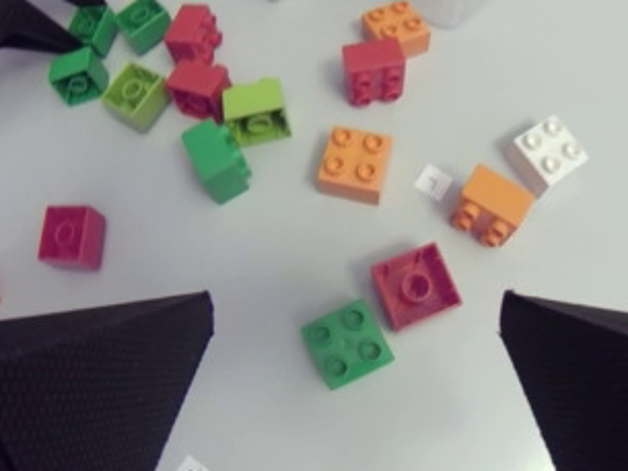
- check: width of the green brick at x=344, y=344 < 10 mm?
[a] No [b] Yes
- [a]
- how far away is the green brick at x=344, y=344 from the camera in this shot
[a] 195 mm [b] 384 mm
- [a]
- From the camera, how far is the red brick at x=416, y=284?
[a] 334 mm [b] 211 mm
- [b]
